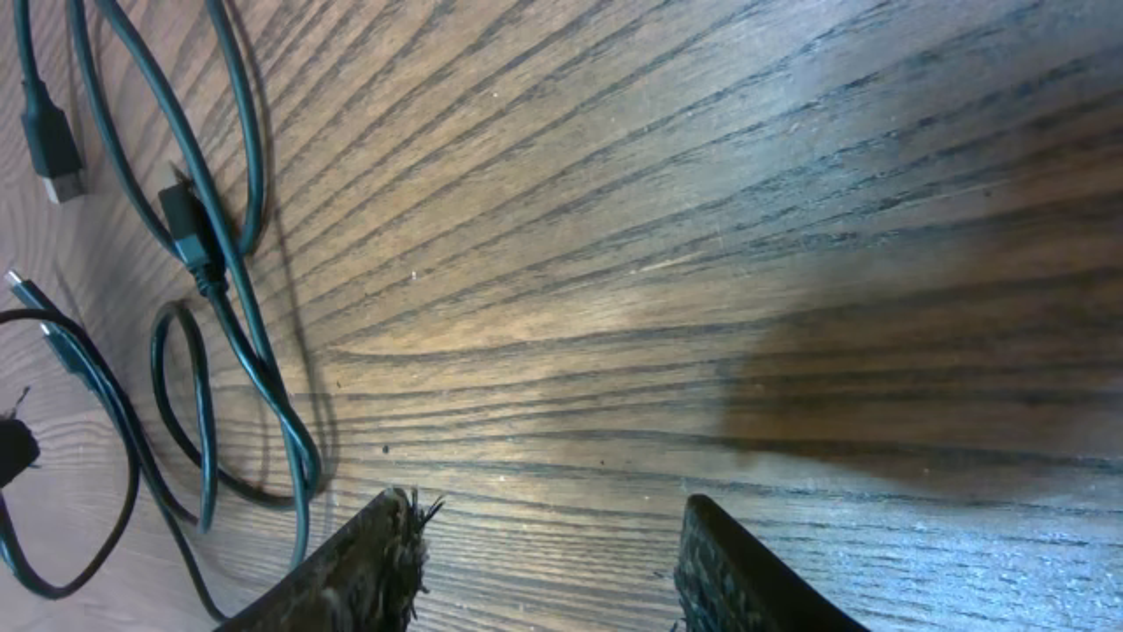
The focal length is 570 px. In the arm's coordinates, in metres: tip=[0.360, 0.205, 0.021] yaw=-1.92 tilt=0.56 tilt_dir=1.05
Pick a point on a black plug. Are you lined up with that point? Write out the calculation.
Black plug: pixel (57, 160)
Where the gripper would land: (633, 438)
Gap right in the image ≈ -0.252 m
Gap up in the image ≈ 0.047 m
Image right, in the arm's axes = (cos(yaw), sin(yaw)) = (cos(-1.92), sin(-1.92)) = (-0.342, -0.940)
Image up, in the arm's axes = (-sin(yaw), cos(yaw)) = (0.940, -0.342)
Move = gap right × image right + gap up × image up = -0.252 × (-0.342, -0.940) + 0.047 × (0.940, -0.342) = (0.130, 0.221) m
New position = tip + move = (0.360, 0.205) + (0.130, 0.221) = (0.490, 0.426) m
Length of the move = √(0.130² + 0.221²) = 0.256 m
Lined up (within 0.02 m)? 0.256 ≥ 0.02, so no
